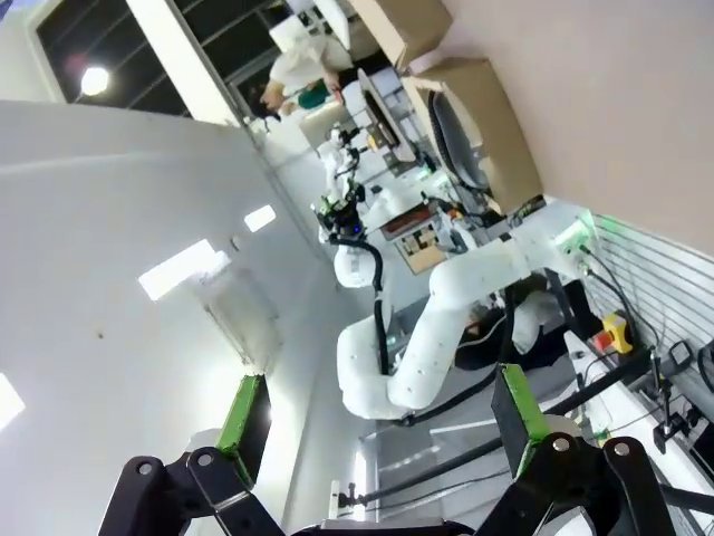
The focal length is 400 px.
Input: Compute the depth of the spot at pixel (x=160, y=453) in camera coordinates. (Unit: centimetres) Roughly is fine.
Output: 170 cm
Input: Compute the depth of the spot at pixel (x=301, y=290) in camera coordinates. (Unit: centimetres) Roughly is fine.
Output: 467 cm
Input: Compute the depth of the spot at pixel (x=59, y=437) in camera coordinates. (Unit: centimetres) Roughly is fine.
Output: 123 cm
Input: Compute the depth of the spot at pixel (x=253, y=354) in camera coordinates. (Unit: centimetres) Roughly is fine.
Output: 294 cm
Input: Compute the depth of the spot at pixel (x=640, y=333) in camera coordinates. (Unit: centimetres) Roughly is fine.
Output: 77 cm
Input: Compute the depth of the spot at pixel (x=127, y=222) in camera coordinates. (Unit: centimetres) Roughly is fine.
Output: 231 cm
